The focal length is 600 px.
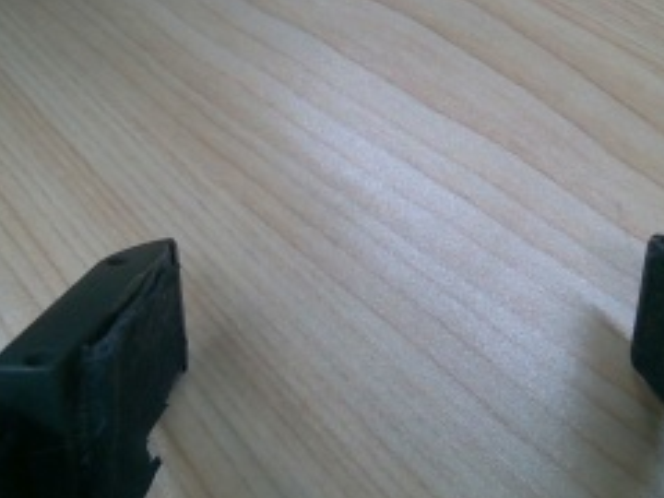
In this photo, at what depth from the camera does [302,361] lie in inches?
4.09

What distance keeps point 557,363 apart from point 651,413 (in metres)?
0.016

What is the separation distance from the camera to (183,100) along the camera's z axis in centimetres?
13.1

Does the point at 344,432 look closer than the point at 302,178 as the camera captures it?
Yes

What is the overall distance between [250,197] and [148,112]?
0.032m

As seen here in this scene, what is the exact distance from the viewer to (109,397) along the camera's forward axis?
2.58 inches

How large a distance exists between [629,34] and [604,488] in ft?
0.332

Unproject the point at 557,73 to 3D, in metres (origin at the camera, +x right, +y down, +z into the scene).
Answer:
(0.050, -0.039, 0.131)

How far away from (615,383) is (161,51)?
11.7 centimetres

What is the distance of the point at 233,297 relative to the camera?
0.110 metres

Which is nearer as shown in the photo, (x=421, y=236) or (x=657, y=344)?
(x=657, y=344)

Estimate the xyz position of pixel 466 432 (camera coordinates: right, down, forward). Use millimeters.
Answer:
(22, 30, 97)

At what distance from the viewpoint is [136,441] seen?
74 mm

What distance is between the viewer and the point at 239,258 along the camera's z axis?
113 mm

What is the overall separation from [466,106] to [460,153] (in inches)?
0.50

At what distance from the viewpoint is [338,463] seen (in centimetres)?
9.6

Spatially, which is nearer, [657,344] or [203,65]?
[657,344]

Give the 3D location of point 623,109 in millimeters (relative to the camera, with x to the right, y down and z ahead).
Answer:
(63, -30, 126)

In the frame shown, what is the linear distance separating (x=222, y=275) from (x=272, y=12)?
69 millimetres

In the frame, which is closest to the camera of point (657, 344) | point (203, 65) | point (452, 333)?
point (657, 344)

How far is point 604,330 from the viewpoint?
104 mm

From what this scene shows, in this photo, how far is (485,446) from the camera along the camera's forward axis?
3.78 inches

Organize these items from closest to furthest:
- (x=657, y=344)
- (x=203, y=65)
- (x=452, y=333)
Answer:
1. (x=657, y=344)
2. (x=452, y=333)
3. (x=203, y=65)
